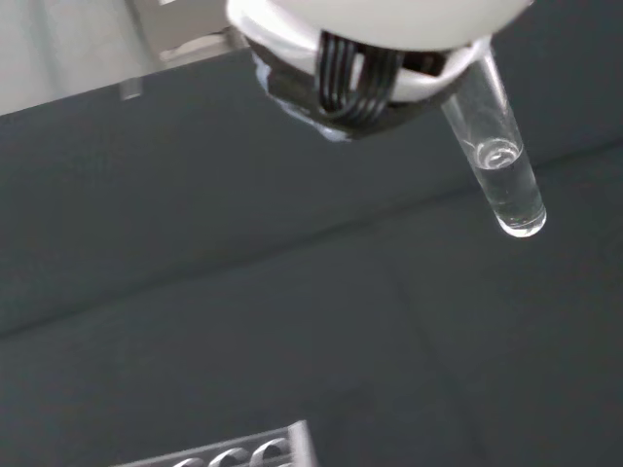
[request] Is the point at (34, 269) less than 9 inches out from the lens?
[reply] No.
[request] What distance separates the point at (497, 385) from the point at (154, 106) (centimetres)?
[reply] 47.9 centimetres.
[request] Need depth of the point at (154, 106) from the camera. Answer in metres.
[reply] 0.679 metres.
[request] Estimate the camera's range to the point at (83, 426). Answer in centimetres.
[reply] 42.4 centimetres.
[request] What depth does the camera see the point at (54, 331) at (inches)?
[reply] 19.0 inches.
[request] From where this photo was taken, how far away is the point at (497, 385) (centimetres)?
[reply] 41.0 centimetres.
